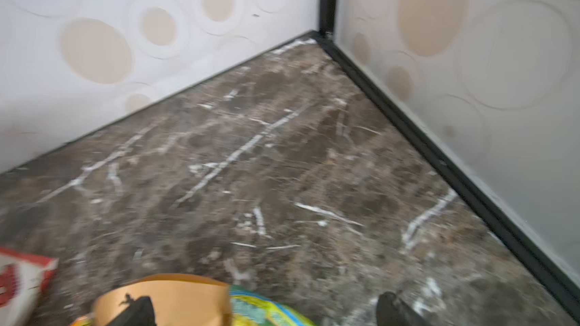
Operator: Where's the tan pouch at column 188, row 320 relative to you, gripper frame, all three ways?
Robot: Left: 6.9 cm, down: 11.4 cm, forward: 6.8 cm.
